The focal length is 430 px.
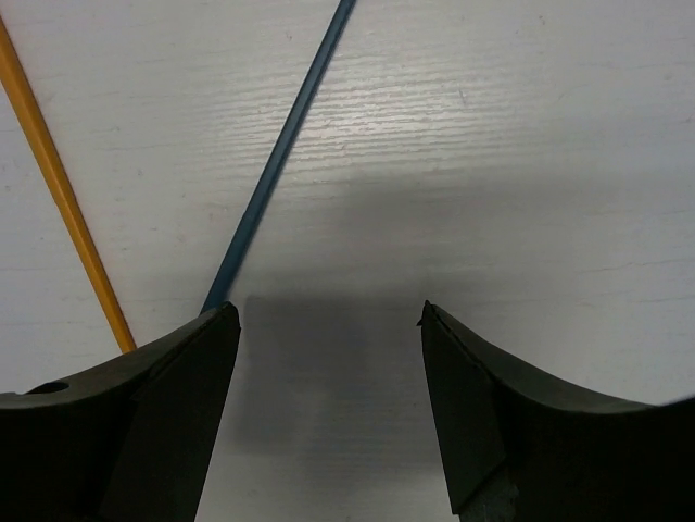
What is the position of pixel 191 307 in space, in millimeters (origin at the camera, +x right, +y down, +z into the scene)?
(-60, 15, 162)

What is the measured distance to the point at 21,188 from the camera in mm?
156

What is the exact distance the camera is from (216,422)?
0.12 meters

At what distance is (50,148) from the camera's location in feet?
0.50

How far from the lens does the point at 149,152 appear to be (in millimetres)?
151

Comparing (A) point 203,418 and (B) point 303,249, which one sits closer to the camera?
(A) point 203,418

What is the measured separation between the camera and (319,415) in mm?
169

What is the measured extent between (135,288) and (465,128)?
0.441 feet

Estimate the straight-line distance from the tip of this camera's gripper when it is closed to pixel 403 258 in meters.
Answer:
0.03

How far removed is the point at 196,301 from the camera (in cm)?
16.2

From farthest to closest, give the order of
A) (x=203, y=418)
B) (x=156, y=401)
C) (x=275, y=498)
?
(x=275, y=498), (x=203, y=418), (x=156, y=401)

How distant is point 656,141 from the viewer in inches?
5.61

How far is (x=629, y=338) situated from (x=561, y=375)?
2.8cm

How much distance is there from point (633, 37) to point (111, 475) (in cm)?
18.4

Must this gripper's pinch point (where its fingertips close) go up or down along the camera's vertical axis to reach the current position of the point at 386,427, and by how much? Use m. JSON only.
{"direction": "down", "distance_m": 0.047}

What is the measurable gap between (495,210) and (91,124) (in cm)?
14.7

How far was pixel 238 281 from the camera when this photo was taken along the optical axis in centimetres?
15.9

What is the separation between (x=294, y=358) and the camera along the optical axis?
0.540 feet

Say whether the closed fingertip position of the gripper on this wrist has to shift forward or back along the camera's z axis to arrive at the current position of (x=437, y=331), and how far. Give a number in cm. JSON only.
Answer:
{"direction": "back", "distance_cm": 2.1}

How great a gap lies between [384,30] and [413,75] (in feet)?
0.06

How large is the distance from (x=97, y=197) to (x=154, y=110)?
0.128ft

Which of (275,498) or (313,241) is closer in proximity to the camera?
(313,241)

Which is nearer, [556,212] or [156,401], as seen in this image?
[156,401]

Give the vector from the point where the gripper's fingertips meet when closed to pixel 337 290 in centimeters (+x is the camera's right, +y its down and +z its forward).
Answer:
(0.2, -0.8, 0.9)

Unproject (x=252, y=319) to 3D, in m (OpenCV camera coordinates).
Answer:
(-0.036, 0.020, 0.162)

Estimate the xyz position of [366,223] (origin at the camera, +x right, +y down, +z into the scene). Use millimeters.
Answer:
(7, -16, 153)

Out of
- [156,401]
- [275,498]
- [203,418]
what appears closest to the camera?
[156,401]
